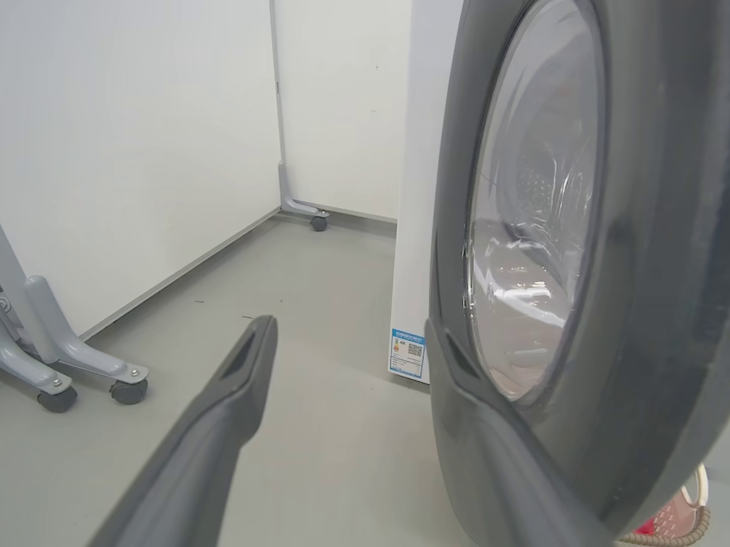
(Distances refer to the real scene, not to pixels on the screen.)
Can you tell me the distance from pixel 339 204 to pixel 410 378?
0.768 m

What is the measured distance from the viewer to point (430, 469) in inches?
19.70

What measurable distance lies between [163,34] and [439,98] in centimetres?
66.0

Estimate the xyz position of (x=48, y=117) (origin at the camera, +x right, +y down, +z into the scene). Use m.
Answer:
(-0.522, -0.259, 0.593)

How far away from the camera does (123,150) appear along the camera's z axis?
734mm

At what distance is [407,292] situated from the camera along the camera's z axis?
22.93 inches

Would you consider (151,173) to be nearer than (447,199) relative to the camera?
No

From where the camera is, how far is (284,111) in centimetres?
118.4

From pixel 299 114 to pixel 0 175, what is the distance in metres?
0.797

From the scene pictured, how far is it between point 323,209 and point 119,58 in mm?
721

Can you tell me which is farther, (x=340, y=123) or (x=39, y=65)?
(x=340, y=123)

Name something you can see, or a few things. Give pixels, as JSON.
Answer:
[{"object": "door", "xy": [669, 229]}]

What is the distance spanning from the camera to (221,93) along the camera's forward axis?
3.101 feet

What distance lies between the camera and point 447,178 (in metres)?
0.438

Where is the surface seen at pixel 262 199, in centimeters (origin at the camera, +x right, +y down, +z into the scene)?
(-33.2, -24.1, 121.7)

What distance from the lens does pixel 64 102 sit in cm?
61.2

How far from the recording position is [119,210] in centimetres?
75.3

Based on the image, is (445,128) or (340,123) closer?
(445,128)
